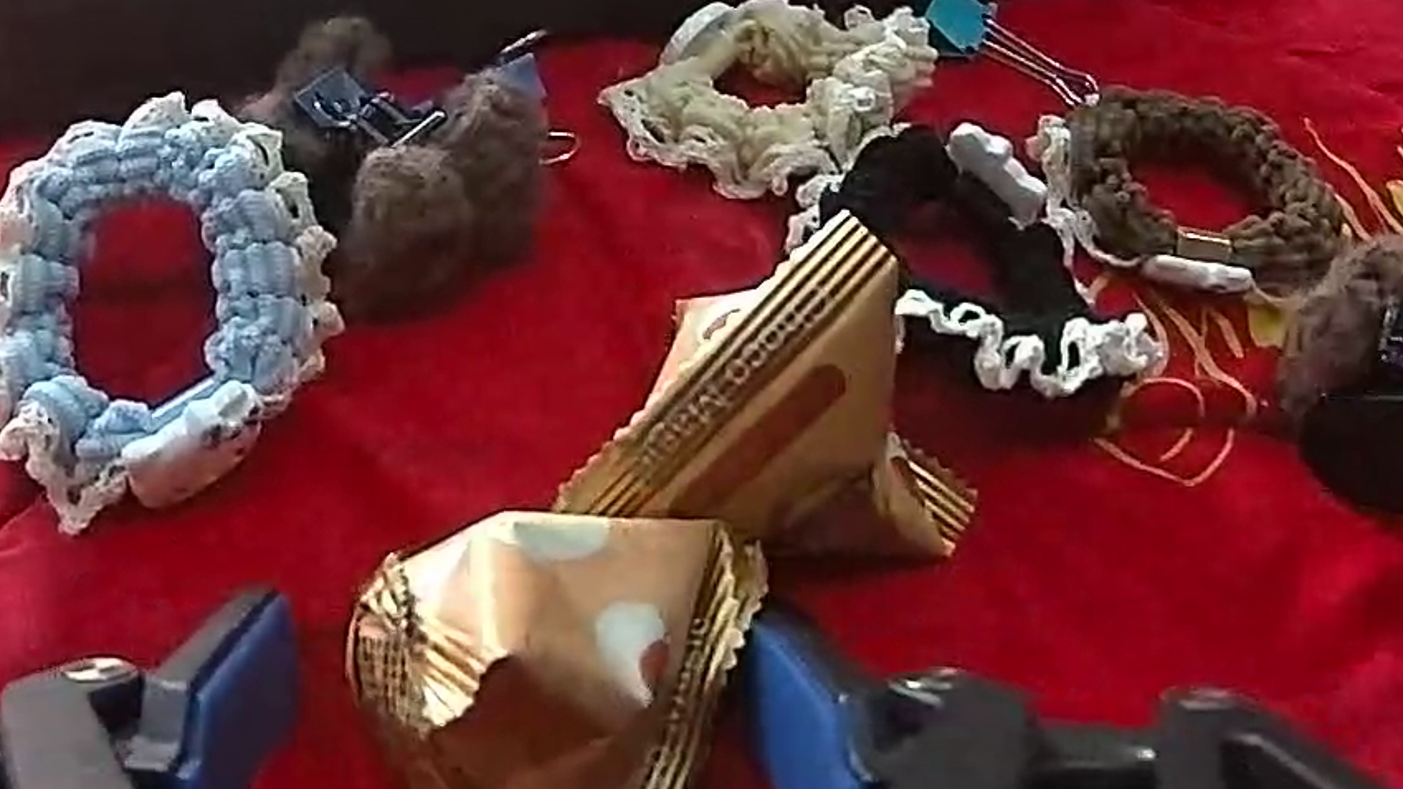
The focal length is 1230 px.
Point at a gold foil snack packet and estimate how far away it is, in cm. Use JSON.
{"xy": [536, 669], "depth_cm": 12.6}
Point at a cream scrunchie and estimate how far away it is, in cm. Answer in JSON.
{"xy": [866, 63], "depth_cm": 24.1}
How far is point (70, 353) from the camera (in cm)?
19.8
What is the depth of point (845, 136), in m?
0.233
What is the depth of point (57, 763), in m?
0.085
